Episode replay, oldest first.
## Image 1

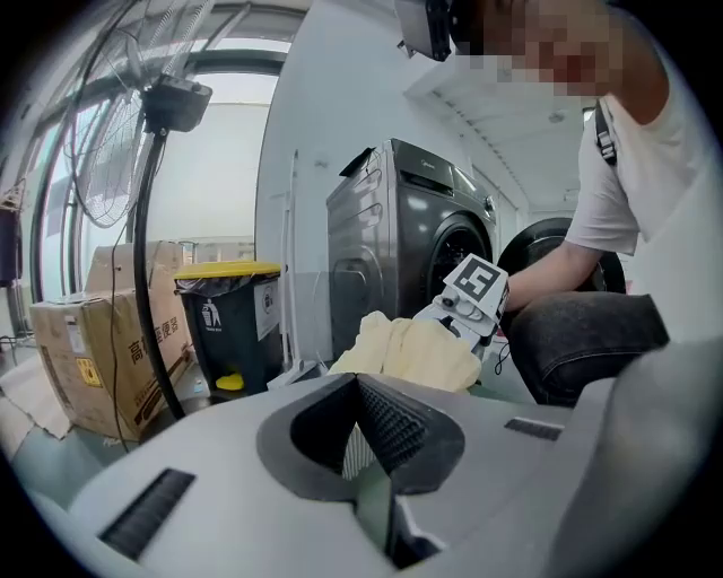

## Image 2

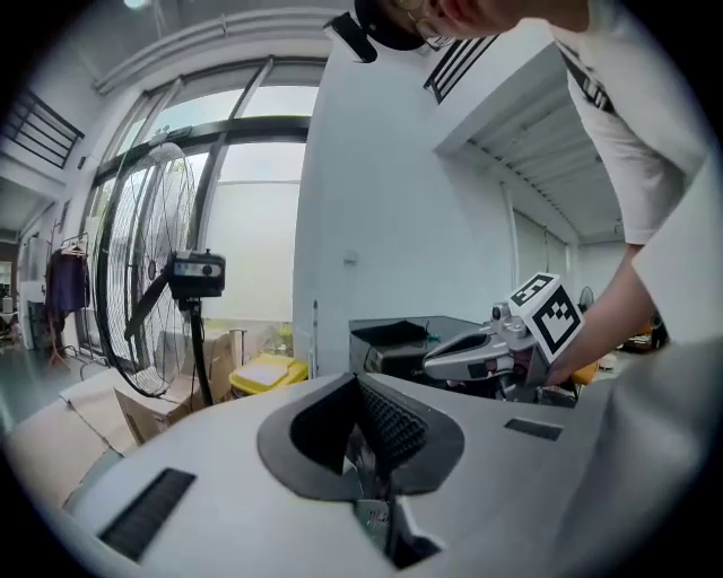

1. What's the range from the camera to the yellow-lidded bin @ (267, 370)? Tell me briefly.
31.0 inches or so.
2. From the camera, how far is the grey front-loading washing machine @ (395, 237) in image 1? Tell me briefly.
Looks like 13.3 inches.
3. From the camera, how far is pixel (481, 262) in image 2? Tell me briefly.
Close to 55.2 inches.
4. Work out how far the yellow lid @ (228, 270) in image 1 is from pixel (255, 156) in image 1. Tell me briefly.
Around 40.5 inches, point to point.
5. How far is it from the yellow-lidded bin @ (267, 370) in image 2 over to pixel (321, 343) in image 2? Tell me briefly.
About 14.9 inches, straight-line.
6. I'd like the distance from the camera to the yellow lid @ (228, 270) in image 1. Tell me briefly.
About 17.9 inches from the camera.
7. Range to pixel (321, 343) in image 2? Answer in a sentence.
The camera is 42.3 inches from pixel (321, 343) in image 2.
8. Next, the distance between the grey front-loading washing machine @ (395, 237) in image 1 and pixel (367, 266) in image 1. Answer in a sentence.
I get 5.2 inches.
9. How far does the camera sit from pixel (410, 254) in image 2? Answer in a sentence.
Pixel (410, 254) in image 2 sits about 47.9 inches away.
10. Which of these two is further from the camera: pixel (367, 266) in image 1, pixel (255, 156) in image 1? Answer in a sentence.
My answer is pixel (255, 156) in image 1.
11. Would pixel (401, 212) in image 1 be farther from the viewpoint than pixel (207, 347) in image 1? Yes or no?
No
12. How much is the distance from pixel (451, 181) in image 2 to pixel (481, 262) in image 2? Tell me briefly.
About 32.1 inches.
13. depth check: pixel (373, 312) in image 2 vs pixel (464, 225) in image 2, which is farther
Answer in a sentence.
I think pixel (464, 225) in image 2.
